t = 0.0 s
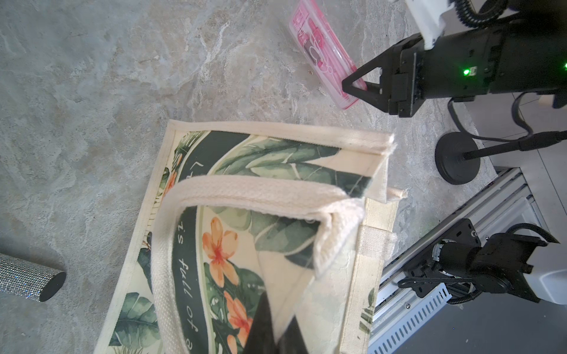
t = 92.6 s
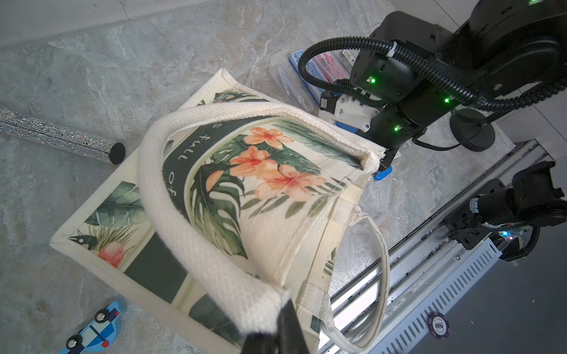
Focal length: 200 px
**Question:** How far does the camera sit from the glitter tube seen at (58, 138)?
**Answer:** 31.9 cm

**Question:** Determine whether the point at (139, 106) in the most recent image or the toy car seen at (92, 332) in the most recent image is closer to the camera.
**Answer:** The toy car seen at (92, 332) in the most recent image

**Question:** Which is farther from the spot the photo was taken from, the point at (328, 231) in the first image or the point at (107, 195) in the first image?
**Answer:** The point at (107, 195) in the first image

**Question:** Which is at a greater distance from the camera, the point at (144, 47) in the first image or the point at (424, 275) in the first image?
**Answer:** The point at (424, 275) in the first image

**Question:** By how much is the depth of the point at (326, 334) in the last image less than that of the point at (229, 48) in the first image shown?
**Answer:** 5.9 cm

